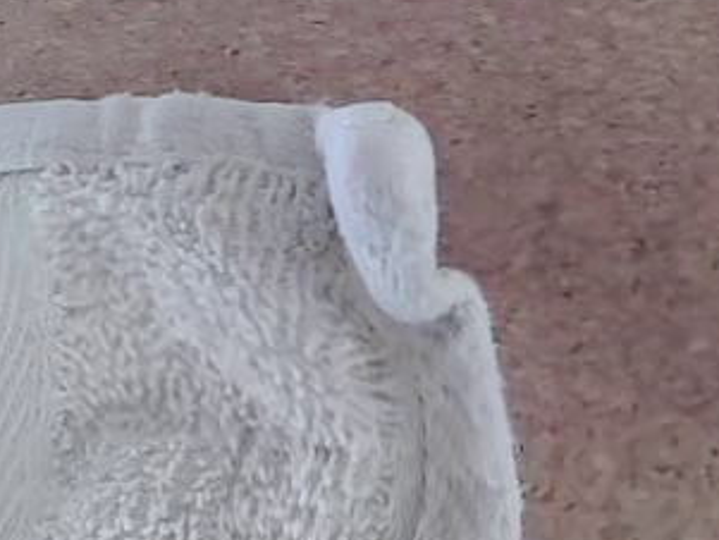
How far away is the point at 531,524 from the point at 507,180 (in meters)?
0.036

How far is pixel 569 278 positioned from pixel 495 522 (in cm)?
2.6

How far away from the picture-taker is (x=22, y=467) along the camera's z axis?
165 mm

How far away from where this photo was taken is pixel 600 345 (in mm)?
134

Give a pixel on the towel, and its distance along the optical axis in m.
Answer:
(206, 397), 0.151 m

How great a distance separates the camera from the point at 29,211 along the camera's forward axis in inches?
6.41

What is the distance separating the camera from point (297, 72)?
149mm

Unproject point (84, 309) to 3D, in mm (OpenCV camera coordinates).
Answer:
(-34, 5, 159)

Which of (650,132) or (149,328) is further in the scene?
(149,328)

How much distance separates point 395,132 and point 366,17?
0.068 feet

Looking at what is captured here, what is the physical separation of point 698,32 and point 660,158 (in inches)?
0.54

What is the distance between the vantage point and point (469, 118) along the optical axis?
0.460 feet

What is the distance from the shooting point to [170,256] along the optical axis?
0.151 metres

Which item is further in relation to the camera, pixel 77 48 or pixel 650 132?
pixel 77 48

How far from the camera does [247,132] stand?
14.8 centimetres

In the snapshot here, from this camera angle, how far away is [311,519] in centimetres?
13.9

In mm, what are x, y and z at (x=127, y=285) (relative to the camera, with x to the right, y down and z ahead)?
(-27, 2, 155)

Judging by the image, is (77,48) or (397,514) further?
(77,48)
